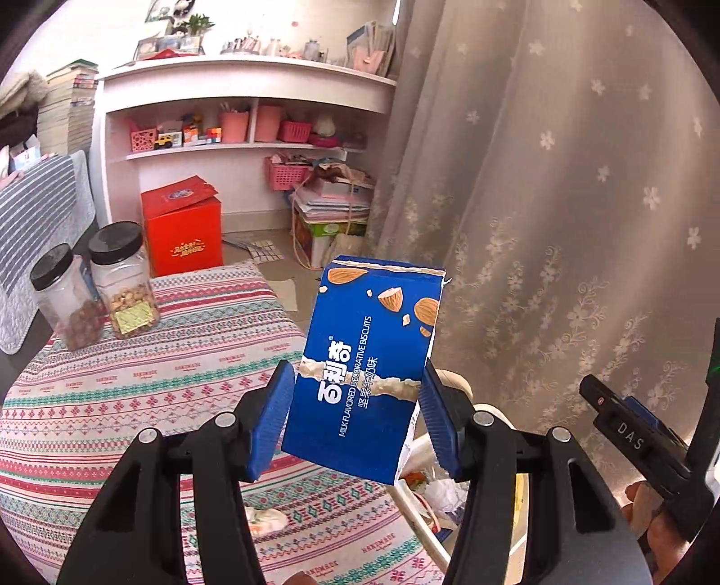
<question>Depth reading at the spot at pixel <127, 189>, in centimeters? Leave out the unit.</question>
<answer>67.8</answer>
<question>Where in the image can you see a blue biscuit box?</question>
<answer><365, 369></answer>
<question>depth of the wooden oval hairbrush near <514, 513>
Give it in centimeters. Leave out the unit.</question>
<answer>not in this picture</answer>
